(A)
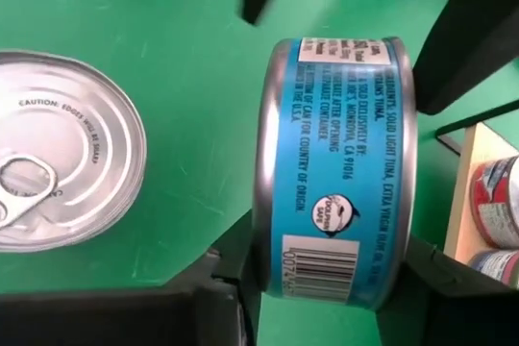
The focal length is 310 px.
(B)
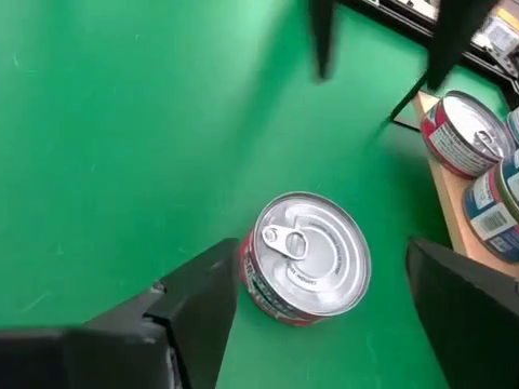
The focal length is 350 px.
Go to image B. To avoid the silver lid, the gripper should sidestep left.
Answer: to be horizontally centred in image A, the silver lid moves right.
